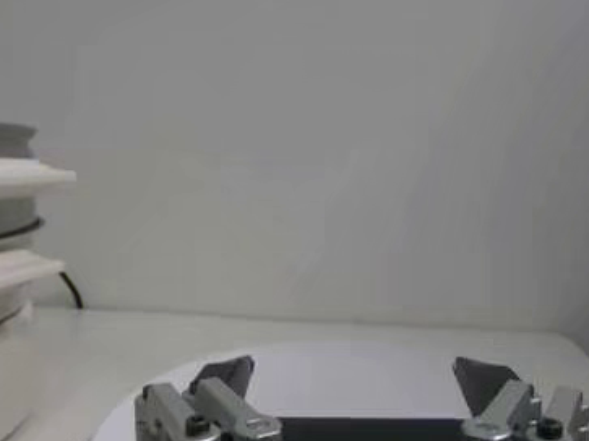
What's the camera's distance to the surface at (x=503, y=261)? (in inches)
It's about 24.4 inches away.
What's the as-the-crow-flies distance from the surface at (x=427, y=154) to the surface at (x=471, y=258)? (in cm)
About 13.5 centimeters.
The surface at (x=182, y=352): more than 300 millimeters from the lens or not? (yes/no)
yes
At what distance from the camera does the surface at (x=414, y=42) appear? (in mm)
Roughly 602 millimeters from the viewpoint.
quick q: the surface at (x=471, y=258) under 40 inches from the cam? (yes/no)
yes
